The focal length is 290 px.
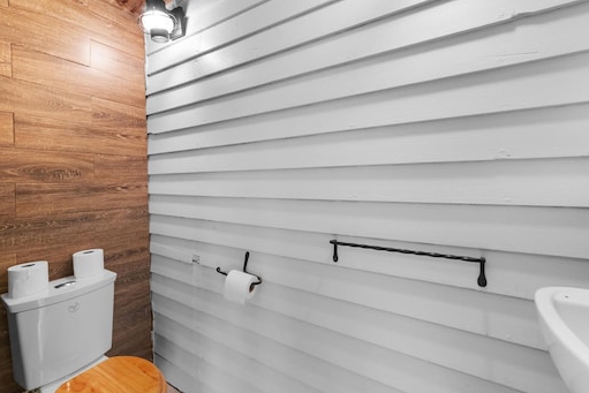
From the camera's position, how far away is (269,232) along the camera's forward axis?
4.79ft

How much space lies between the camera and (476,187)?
996mm

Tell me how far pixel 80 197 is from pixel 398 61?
172 cm

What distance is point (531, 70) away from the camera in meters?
0.90

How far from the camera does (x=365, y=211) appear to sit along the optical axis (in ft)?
3.94

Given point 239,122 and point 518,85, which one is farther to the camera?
point 239,122

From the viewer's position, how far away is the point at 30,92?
133 centimetres

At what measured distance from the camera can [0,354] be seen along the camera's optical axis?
131 cm

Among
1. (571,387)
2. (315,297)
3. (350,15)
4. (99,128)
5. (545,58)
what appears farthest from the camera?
(99,128)

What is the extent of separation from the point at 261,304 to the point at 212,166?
2.55 feet

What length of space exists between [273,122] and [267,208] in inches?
16.3

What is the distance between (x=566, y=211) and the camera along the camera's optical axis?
2.97ft

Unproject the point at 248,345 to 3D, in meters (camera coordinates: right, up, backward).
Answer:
(-0.25, -0.76, -1.56)

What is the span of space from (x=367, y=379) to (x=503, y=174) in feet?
3.04

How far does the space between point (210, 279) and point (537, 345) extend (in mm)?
1414

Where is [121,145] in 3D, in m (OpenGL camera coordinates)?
(-1.09, 0.32, -1.75)

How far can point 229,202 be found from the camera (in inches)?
62.3

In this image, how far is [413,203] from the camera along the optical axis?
1112 mm

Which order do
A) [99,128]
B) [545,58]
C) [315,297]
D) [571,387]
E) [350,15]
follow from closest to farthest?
[571,387] < [545,58] < [350,15] < [315,297] < [99,128]

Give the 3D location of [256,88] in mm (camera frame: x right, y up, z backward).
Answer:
(-193, 539, -1414)

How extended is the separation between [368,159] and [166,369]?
1.89 meters

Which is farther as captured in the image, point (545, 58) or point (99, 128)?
point (99, 128)

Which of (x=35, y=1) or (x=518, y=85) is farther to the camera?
(x=35, y=1)
